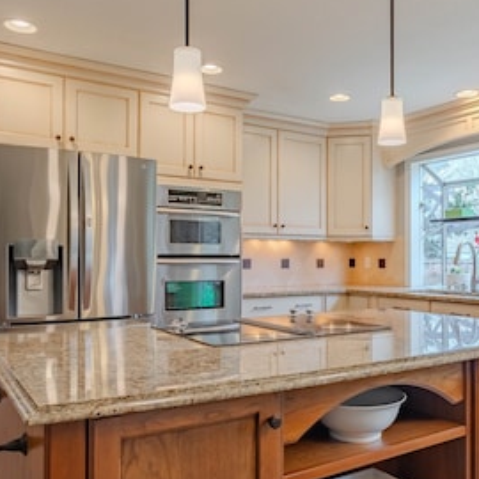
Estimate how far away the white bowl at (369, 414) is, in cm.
154.2
